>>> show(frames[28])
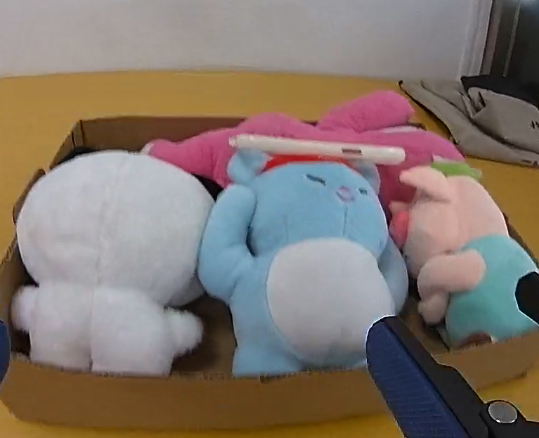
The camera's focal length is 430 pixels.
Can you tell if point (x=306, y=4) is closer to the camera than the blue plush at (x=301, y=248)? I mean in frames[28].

No

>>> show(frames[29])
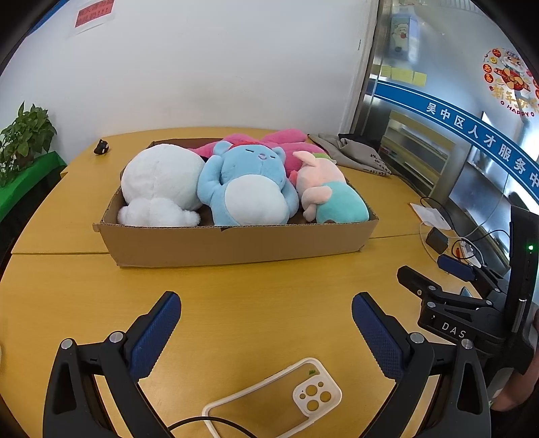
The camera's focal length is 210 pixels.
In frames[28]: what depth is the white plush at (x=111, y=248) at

Estimated at 26.1 centimeters.

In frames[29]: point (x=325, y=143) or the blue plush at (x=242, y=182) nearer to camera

Looks like the blue plush at (x=242, y=182).

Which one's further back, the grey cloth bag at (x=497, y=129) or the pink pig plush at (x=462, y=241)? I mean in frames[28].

My answer is the grey cloth bag.

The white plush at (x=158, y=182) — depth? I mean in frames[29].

It's about 26.2 centimeters away.

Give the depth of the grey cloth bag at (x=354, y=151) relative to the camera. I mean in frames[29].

73.6 centimeters.

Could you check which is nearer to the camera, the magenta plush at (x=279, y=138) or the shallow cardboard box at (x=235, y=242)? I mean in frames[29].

The nearer one is the shallow cardboard box.

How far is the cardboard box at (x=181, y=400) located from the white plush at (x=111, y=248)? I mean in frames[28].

Best guess: 10.5 centimeters.

